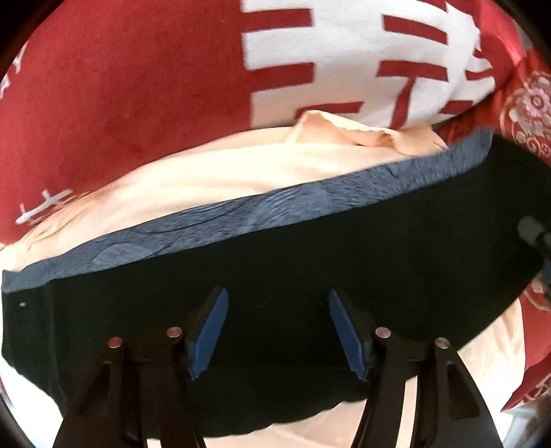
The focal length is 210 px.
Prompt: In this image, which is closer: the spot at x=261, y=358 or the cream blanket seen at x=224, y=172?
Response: spot at x=261, y=358

